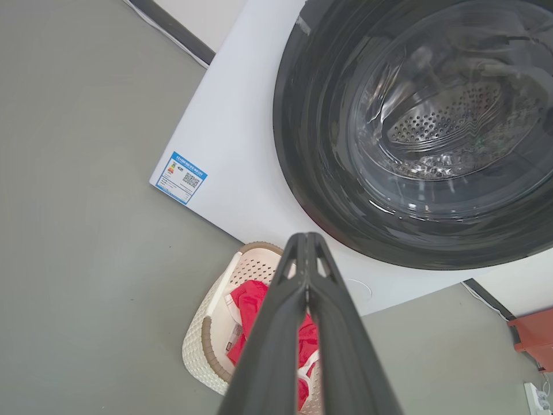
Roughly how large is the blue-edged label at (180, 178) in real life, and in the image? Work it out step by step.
Real size ≈ 6.8 cm
Edges: (165, 168), (196, 190)
Size in pixels = √((196 − 165)² + (190 − 168)²) = 38 px
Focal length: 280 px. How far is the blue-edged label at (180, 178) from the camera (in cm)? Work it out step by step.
Distance from the camera = focal length × real size ÷ size in pixels = 280 × 6.8 ÷ 38 = 50.1 cm
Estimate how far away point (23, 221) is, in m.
0.434
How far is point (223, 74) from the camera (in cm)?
39.4
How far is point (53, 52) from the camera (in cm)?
61.5
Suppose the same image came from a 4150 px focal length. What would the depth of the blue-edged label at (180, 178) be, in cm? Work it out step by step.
Distance from the camera = focal length × real size ÷ size in pixels = 4150 × 6.8 ÷ 38 = 742.6 cm
